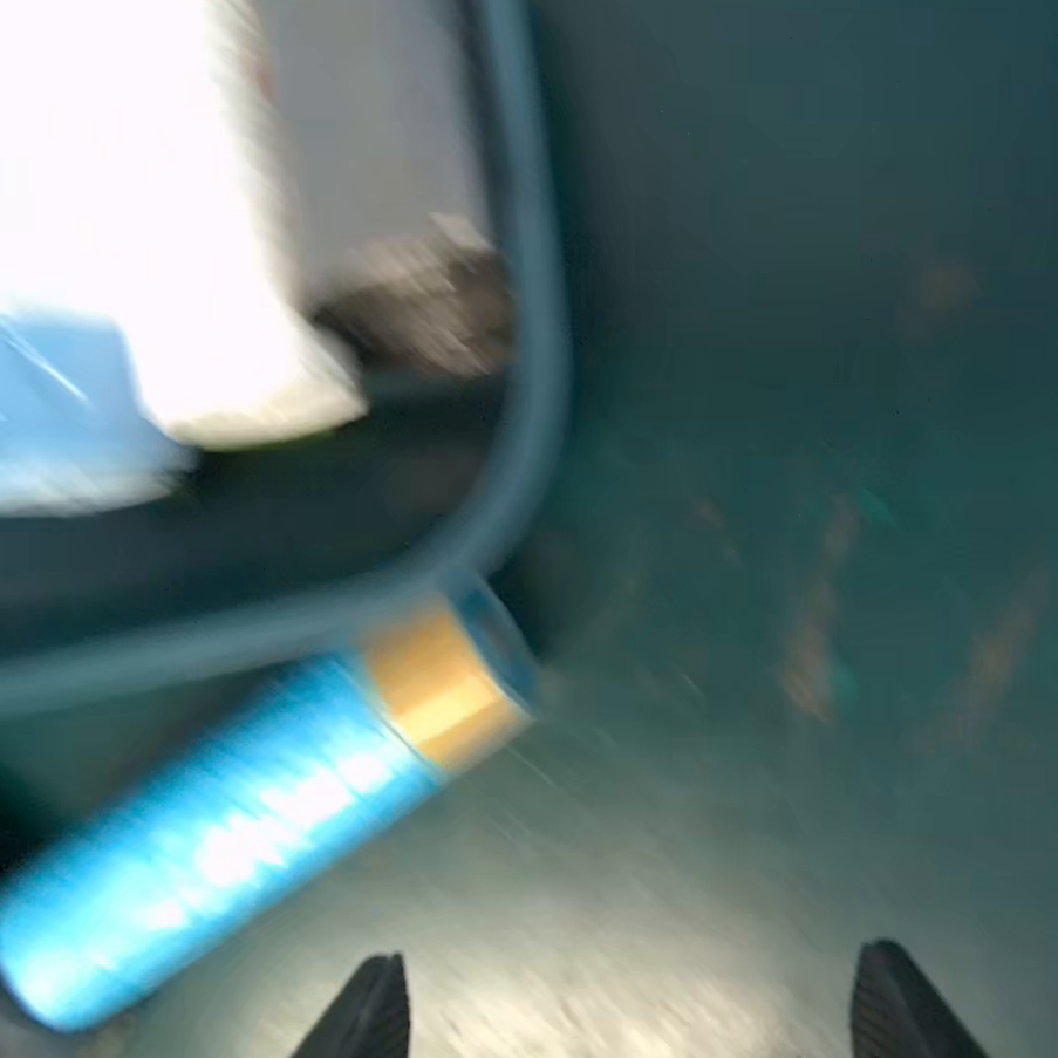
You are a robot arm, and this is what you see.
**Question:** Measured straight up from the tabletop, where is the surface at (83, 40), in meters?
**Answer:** 0.080 m

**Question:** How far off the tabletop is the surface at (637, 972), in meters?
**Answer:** 0.000 m

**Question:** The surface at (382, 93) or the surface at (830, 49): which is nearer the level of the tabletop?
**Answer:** The surface at (830, 49)

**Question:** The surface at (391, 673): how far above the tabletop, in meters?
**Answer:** 0.040 m

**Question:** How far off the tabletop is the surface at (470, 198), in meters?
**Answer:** 0.086 m

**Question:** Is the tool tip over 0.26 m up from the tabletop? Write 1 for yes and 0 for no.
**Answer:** 0

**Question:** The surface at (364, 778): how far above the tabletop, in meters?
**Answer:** 0.038 m

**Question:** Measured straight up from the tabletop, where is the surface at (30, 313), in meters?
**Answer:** 0.082 m

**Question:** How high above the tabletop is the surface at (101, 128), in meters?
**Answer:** 0.079 m

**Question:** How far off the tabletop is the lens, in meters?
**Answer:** 0.224 m

